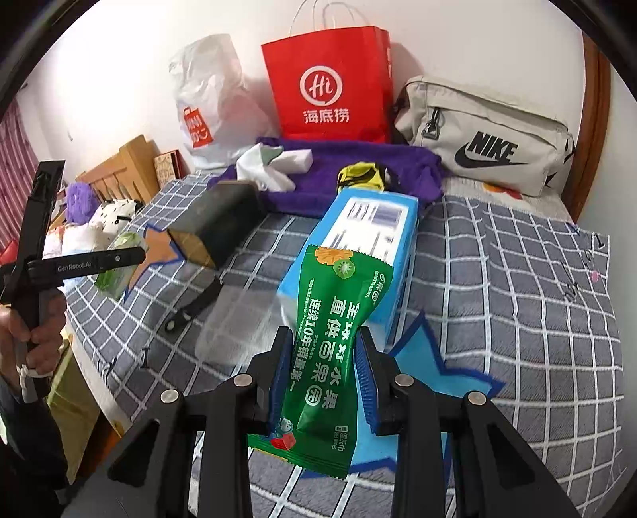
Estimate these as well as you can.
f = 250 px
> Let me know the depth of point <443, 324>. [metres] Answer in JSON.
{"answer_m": 0.206}
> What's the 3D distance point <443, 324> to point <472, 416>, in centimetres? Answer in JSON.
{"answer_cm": 16.6}
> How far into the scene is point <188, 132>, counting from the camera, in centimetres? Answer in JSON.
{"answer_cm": 45.3}
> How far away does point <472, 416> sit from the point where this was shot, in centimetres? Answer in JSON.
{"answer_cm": 5.5}
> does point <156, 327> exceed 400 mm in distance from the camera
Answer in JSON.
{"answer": false}
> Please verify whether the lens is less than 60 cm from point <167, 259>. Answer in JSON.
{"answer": true}
